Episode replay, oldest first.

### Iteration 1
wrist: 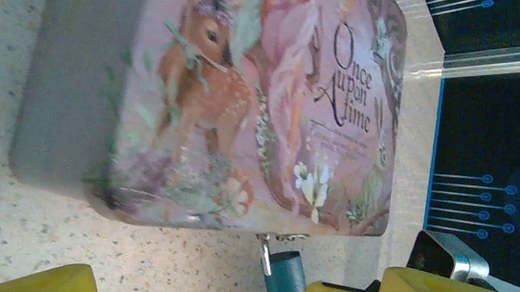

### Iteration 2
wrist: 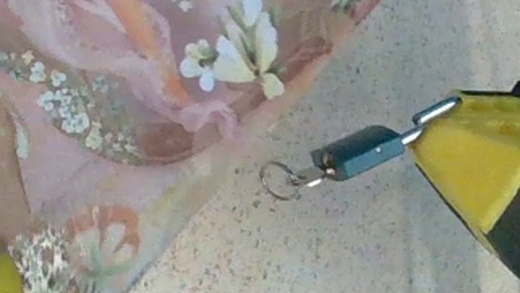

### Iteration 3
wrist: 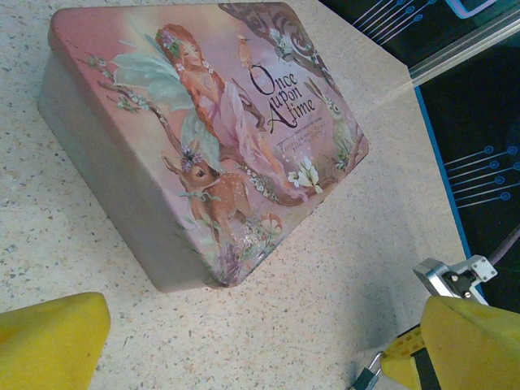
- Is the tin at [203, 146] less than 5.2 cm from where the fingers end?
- No
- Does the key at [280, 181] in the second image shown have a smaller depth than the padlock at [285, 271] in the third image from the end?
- No
